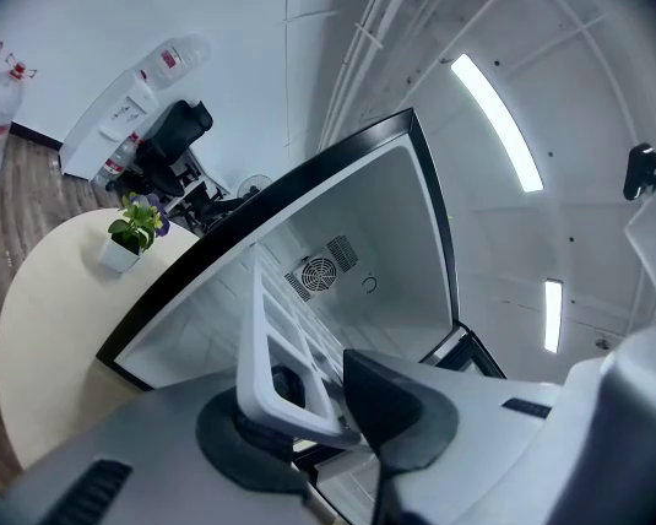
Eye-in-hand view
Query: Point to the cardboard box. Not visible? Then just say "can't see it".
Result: can't see it
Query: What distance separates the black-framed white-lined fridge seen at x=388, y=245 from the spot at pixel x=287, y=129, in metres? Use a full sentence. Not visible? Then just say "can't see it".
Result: The distance of the black-framed white-lined fridge seen at x=388, y=245 from the spot at pixel x=287, y=129 is about 3.37 m.
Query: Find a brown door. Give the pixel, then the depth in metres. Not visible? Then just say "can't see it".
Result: can't see it
